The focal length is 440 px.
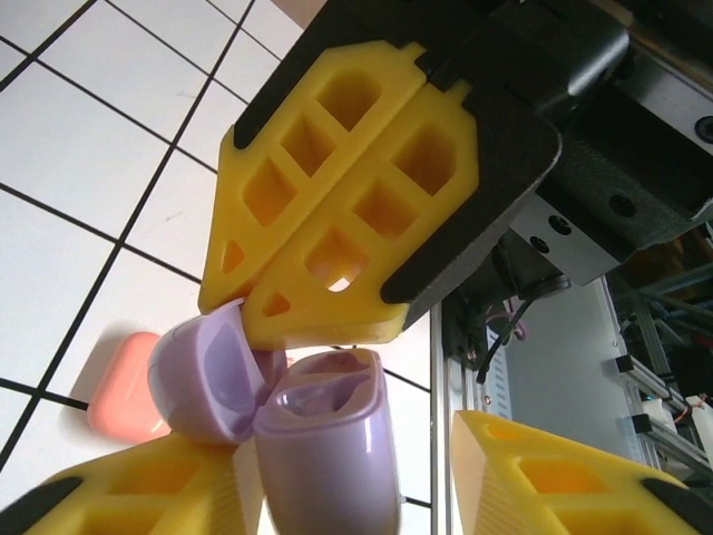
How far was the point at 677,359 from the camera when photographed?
2.836 m

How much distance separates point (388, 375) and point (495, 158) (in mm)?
343

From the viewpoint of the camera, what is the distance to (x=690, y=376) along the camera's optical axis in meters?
2.720

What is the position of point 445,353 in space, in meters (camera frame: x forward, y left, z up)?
(0.463, -0.095, -0.088)

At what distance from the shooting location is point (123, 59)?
13.46 inches

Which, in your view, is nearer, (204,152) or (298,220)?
(298,220)

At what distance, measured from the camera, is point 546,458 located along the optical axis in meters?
0.070

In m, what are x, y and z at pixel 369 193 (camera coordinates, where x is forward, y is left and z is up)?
(0.081, -0.003, 0.014)

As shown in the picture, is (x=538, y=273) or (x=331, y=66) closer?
(x=331, y=66)

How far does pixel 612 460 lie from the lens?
68 millimetres

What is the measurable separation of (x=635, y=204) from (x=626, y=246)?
0.57 inches

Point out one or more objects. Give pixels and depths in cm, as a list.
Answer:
- lilac charging case [329,447]: 6.2 cm
- pink case [117,385]: 23.0 cm

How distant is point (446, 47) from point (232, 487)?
81mm

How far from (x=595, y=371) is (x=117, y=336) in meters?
0.737

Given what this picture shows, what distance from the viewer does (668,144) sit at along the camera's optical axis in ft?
0.285

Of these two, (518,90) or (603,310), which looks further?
(603,310)

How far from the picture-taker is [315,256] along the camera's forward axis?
0.279ft

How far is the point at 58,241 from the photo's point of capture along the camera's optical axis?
0.257 m
